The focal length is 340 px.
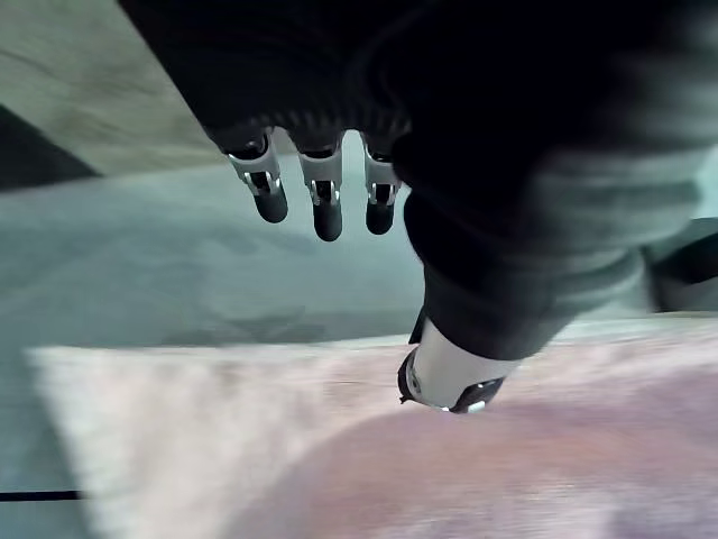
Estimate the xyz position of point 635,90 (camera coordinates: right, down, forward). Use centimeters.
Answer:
(3.1, -2.3, 3.8)

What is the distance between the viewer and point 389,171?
0.123 metres

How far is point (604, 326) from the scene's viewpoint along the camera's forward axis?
175 millimetres

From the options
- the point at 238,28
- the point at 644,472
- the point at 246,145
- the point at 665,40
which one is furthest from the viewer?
the point at 644,472

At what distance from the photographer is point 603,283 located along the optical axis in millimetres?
55

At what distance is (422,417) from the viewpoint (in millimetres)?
158

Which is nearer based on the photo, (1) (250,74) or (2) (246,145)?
(1) (250,74)

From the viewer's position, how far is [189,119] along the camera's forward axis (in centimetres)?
20.2

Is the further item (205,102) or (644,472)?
(644,472)

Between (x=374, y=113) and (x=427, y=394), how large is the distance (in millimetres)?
76

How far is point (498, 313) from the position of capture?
63 millimetres

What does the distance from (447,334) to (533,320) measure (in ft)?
0.066

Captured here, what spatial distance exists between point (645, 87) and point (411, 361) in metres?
0.084

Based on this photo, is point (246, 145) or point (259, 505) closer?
point (246, 145)

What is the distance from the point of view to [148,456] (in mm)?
145

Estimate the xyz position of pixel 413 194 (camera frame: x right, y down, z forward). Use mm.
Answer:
(9, -17, 64)

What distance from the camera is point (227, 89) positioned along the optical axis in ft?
0.227

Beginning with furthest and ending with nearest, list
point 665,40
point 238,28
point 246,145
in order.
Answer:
1. point 246,145
2. point 238,28
3. point 665,40

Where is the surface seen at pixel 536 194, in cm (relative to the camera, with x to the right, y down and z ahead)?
(2.4, -1.3, 4.8)

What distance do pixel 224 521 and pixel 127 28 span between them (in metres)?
0.224

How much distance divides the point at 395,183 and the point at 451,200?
82mm

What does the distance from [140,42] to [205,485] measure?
0.205 metres

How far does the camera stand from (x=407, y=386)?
4.40 inches
